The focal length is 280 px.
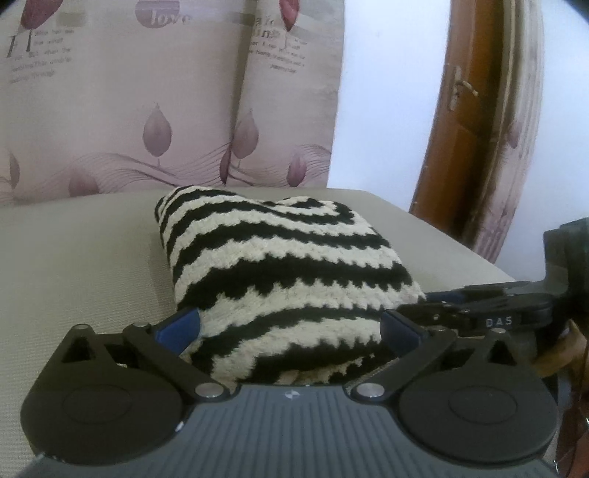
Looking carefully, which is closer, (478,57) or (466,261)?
(466,261)

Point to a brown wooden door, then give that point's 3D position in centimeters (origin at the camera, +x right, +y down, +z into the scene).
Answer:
(464, 121), at (67.1, -47.6, 82.0)

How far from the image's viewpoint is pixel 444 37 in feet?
1.930

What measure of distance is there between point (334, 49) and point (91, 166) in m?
0.517

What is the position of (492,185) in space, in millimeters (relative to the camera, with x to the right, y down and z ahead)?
(871, -257, 921)

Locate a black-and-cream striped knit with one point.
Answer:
(280, 272)

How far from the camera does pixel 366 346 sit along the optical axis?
0.530 ft

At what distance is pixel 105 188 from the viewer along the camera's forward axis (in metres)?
0.387

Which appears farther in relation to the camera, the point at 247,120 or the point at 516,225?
the point at 516,225

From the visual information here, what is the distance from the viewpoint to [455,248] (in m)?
0.463

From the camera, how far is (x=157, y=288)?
8.32 inches

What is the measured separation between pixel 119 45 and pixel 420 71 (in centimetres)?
75.8

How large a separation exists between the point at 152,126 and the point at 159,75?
90 millimetres

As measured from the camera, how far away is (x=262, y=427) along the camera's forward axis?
46mm

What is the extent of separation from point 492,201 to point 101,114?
133.6cm

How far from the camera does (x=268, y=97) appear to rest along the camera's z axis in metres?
0.424

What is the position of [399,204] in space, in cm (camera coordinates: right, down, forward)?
(35.5, -13.1, 83.9)

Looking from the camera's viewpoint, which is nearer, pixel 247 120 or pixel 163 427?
pixel 163 427

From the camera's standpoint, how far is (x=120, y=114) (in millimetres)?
346
